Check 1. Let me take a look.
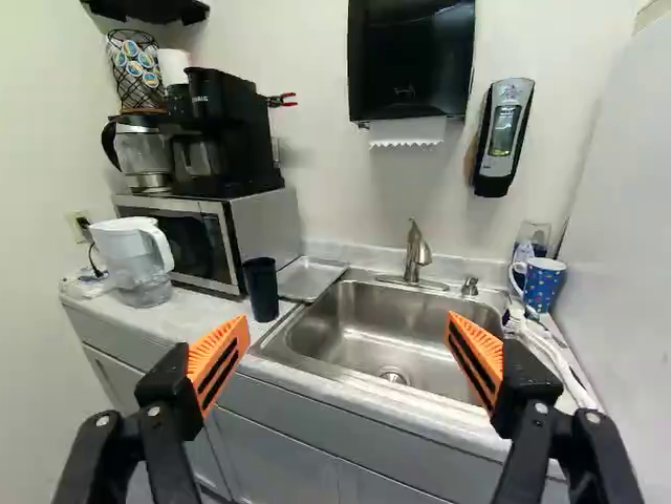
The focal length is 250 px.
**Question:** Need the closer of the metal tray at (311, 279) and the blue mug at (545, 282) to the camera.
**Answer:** blue mug

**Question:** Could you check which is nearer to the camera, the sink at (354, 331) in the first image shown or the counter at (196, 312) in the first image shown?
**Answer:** counter

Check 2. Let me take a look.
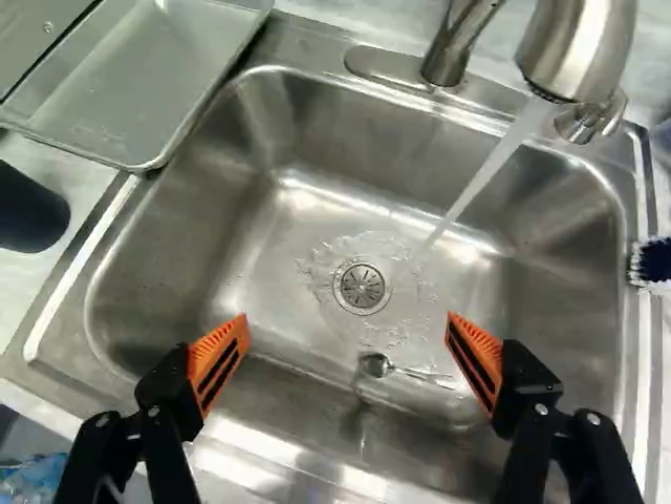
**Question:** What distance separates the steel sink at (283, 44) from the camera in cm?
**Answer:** 36

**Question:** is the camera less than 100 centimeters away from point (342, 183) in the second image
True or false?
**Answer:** True.

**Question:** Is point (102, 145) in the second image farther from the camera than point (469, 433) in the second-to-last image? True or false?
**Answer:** False.

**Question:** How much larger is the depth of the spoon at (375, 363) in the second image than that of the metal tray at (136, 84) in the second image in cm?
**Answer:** 13

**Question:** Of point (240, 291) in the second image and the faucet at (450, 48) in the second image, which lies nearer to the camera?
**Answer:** faucet at (450, 48) in the second image

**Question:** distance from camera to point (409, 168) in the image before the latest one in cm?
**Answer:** 89

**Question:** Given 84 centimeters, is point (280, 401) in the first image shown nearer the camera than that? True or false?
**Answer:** True.

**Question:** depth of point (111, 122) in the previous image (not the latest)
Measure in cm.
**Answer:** 81

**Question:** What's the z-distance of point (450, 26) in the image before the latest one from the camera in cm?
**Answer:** 54

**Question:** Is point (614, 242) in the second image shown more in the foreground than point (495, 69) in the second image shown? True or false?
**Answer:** True.

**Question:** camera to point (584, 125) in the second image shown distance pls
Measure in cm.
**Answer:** 32

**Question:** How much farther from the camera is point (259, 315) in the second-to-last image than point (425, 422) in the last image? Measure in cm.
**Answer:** 30

